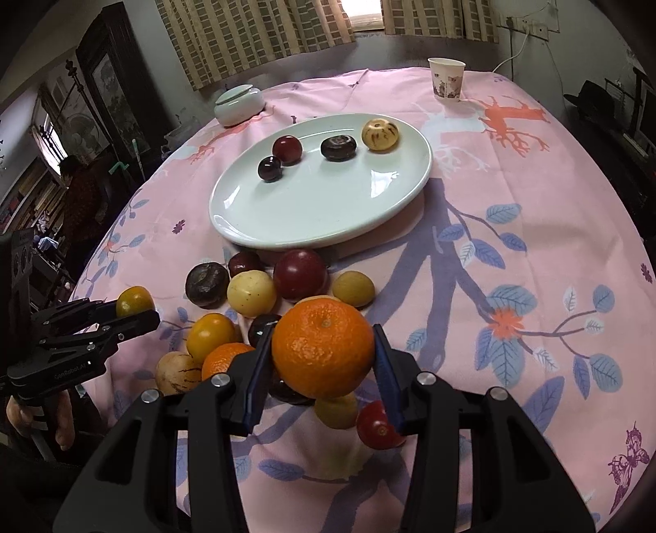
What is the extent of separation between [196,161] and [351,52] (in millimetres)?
927

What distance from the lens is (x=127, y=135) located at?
1.185 m

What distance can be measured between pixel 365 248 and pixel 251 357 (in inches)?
5.66

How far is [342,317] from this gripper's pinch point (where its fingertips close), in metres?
0.029

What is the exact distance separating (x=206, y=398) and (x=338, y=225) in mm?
187

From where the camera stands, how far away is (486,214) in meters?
0.194

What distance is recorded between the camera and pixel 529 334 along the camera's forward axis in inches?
4.93

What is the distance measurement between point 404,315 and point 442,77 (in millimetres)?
435

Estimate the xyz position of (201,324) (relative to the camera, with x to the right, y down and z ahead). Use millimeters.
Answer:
(-90, 41, 166)

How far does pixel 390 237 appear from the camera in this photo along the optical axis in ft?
0.694

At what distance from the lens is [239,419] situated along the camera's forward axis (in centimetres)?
6.3

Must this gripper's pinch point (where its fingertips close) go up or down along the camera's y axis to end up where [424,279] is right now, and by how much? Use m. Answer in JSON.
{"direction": "up", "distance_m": 0.028}

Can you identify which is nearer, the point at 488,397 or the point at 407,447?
the point at 488,397

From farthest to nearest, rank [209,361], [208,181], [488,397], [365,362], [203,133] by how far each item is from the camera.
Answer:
[203,133] > [208,181] > [209,361] > [365,362] > [488,397]

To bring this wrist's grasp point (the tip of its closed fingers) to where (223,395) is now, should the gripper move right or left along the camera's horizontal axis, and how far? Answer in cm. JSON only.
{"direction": "left", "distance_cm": 3.3}

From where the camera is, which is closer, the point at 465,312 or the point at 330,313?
the point at 330,313

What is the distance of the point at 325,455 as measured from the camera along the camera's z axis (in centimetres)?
12.1

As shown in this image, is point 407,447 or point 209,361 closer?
point 407,447

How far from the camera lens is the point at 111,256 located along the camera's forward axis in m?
0.339

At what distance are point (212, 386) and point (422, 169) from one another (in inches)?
9.10

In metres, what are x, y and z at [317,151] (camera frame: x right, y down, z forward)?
(-0.010, -0.159, 0.319)

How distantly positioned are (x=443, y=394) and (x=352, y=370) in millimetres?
38

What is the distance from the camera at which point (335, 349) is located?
0.095 metres

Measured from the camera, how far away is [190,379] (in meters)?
0.154

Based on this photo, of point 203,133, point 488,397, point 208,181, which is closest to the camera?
point 488,397

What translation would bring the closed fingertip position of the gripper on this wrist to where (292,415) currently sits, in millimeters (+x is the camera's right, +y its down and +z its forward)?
(-22, 58, 12)

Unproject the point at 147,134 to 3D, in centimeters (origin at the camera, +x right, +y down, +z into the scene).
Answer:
(-118.8, -90.0, 120.3)
